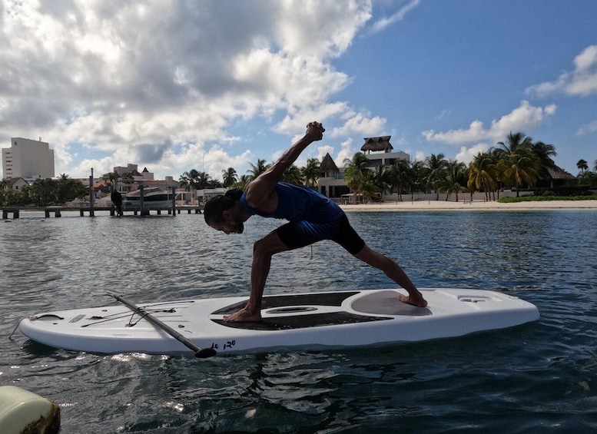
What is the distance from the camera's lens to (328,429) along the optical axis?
3.08 metres

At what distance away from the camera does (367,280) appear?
9.43 metres

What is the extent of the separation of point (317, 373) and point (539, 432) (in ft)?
6.34

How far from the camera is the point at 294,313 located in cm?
507

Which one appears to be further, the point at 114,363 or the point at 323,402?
the point at 114,363

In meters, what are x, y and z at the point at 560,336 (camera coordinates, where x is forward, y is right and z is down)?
(4.97, 3.27, 1.50)

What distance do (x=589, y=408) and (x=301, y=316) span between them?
2.90m

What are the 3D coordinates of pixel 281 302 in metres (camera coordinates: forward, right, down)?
(5.61, -0.24, 1.20)

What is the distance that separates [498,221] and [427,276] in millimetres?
24330

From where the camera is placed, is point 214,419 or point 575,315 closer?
point 214,419

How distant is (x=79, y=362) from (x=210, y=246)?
1434 centimetres

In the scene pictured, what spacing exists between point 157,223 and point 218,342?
4070 cm

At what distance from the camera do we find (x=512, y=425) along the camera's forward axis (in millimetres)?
3062

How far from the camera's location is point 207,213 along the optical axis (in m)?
4.22

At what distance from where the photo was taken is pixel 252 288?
4609 mm

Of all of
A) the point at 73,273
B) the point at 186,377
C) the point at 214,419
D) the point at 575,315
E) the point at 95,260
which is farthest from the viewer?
the point at 95,260

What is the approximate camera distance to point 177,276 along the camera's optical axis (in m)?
10.5

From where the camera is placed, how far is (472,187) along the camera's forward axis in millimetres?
68750

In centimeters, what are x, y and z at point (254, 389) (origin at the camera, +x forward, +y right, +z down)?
(376, -41, 163)

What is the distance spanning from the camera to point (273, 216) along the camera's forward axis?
426cm

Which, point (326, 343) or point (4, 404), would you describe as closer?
point (4, 404)

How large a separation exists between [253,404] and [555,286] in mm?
7410

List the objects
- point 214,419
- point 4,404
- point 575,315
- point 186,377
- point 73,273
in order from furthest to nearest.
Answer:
point 73,273 → point 575,315 → point 186,377 → point 214,419 → point 4,404
